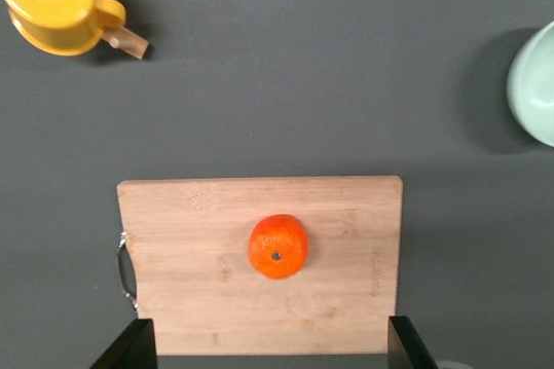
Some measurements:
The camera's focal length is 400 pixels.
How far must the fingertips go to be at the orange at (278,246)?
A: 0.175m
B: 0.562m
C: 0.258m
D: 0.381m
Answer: C
